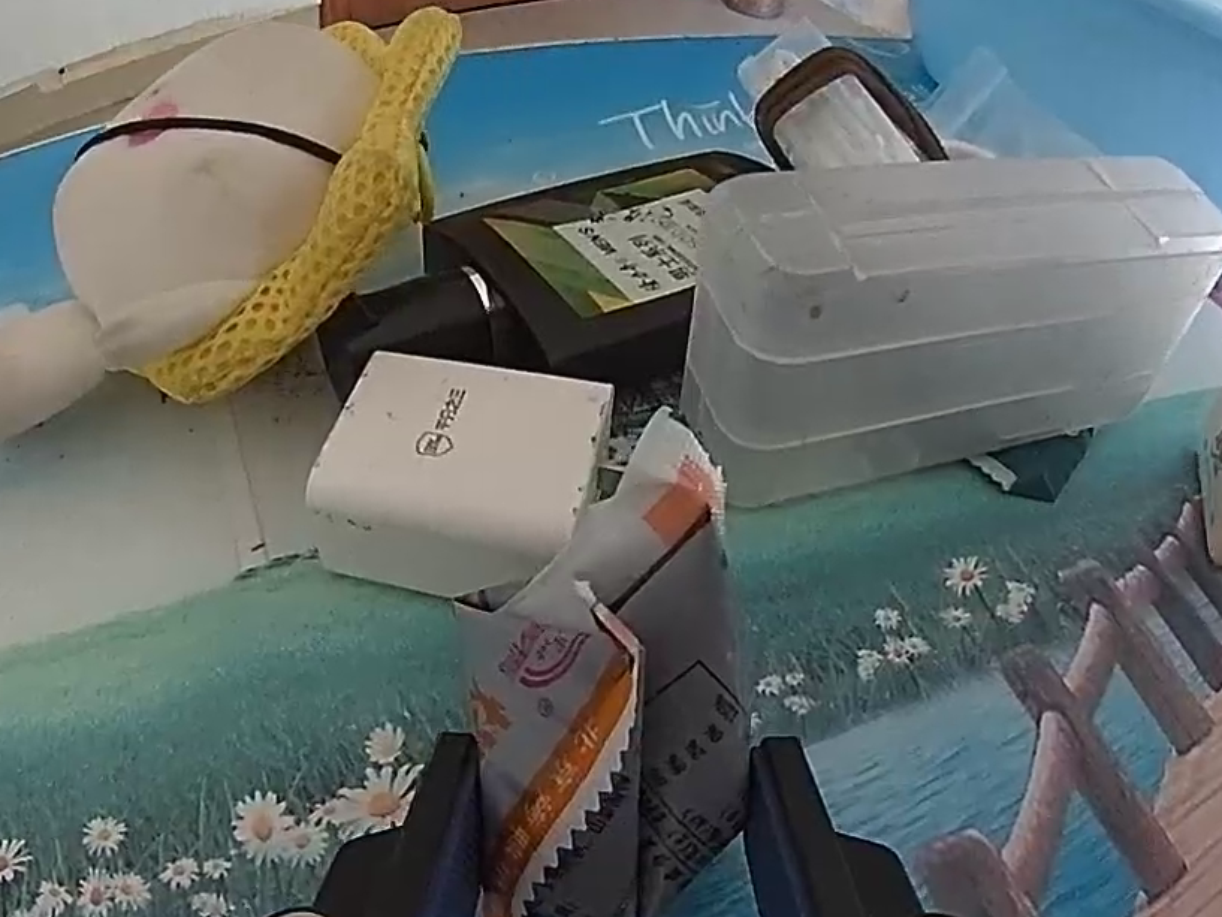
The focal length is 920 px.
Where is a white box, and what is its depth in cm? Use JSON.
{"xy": [453, 477], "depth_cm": 14.3}
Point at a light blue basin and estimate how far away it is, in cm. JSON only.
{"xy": [1143, 39], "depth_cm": 22.6}
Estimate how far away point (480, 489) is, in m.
0.141
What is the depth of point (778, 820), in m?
0.099
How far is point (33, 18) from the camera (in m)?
1.108
